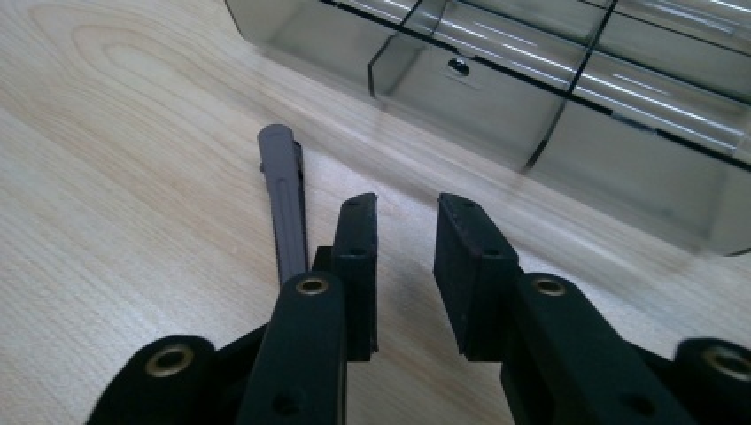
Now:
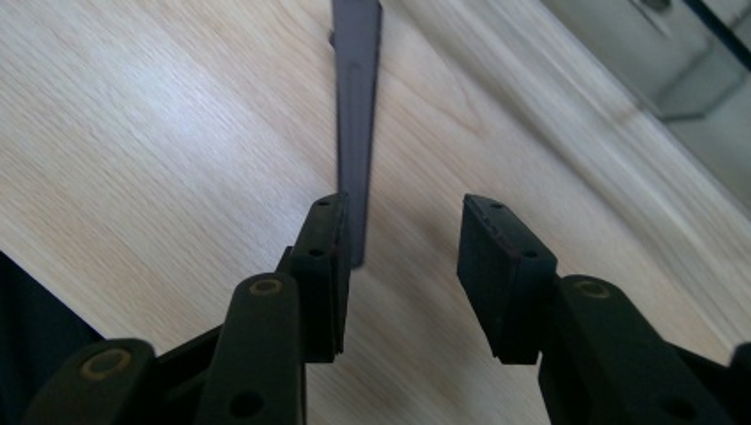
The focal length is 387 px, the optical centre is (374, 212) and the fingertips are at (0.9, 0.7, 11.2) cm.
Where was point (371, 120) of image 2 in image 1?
[303, 221]
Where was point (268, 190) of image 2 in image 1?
[214, 305]
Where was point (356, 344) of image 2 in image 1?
out of view
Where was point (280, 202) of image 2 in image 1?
[227, 315]
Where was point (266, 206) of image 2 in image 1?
[212, 321]
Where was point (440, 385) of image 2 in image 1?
out of view
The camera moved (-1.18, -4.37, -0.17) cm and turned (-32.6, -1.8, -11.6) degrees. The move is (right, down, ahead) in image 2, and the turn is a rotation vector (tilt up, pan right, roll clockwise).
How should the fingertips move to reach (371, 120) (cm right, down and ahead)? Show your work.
Same point in image 1: (303, 221)
Lens distortion: small
Corrected for the turn = (303, 221) rotated by (32.6, 1.8, 11.6) degrees = (329, -38)
Disparity in y = -38 - 120 = -158 px
Pixels from centre = -38 - 212 = -250 px
Depth = (focal length × move down - pixels from centre × move ahead) / disparity = (387 × (-4.37) - (-250) × (-0.17)) / (-158) = (-1691.19 - 42.5) / (-158) = -1733.69 / (-158) = 11.0 cm
Right of the camera = (x - centre x) × depth / focal length = (371 - 374) × 11.0 / 387 = -0.1 cm
Down from the camera = (y - centre y) × depth / focal length = (120 - 212) × 11.0 / 387 = -2.6 cm
From the fingertips = (right, down, depth) - fingertips = (-0.1, -2.6, 11.0) - (0.9, 0.7, 11.2) = (-1.0, -3.3, -0.2) cm
Would the fingertips close on that exact spot? no
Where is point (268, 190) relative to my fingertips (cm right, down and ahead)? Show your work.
Same point in image 1: (214, 305)
Lens distortion: small
Corrected for the turn = (214, 305) rotated by (32.6, 1.8, 11.6) degrees = (228, 44)
Disparity in y = 44 - 190 = -146 px
Pixels from centre = 44 - 212 = -168 px
Depth = (focal length × move down - pixels from centre × move ahead) / disparity = (387 × (-4.37) - (-168) × (-0.17)) / (-146) = (-1691.19 - 28.56) / (-146) = -1719.75 / (-146) = 11.8 cm
Right of the camera = (x - centre x) × depth / focal length = (268 - 374) × 11.8 / 387 = -3.2 cm
Down from the camera = (y - centre y) × depth / focal length = (190 - 212) × 11.8 / 387 = -0.7 cm
From the fingertips = (right, down, depth) - fingertips = (-3.2, -0.7, 11.8) - (0.9, 0.7, 11.2) = (-4.1, -1.4, 0.6) cm
Would the fingertips close on that exact spot? maybe
